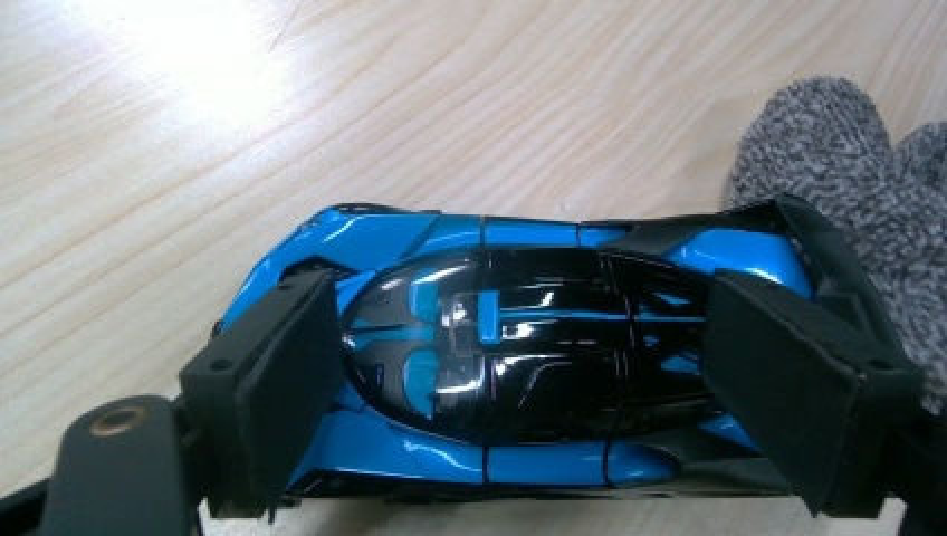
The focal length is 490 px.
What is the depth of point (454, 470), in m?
0.093
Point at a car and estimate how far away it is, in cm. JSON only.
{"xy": [523, 391], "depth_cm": 9.4}
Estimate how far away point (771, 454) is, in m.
0.071
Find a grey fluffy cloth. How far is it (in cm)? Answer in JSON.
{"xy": [816, 152], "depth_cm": 13.5}
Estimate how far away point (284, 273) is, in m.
0.113
